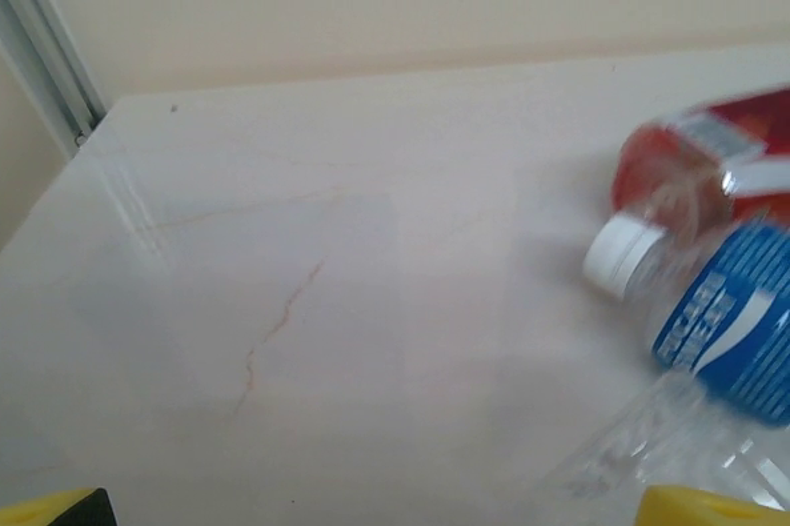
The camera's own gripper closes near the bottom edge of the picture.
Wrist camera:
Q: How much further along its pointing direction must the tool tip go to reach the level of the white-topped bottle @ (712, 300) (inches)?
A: The forward distance from the fingertips along the gripper's axis to the white-topped bottle @ (712, 300) is 3.5 inches.
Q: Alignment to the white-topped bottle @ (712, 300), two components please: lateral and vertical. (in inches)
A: Aiming the tool tip at the white-topped bottle @ (712, 300) without moving forward requires 4.4 inches right and 0.1 inches up.
